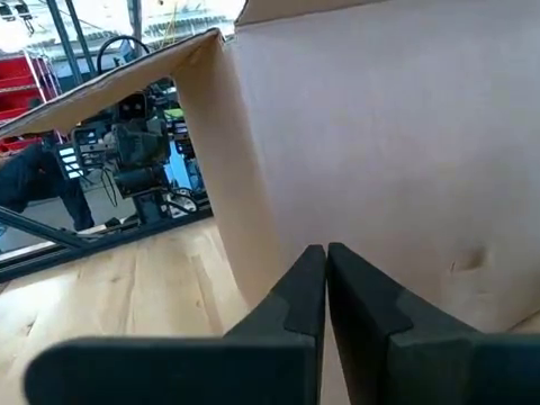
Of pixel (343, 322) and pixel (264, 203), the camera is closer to pixel (343, 322).
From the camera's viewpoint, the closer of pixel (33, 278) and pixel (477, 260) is pixel (477, 260).
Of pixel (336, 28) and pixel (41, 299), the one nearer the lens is pixel (336, 28).
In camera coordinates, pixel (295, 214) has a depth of 19.6 centimetres.
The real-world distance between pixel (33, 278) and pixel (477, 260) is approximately 67.2 centimetres.
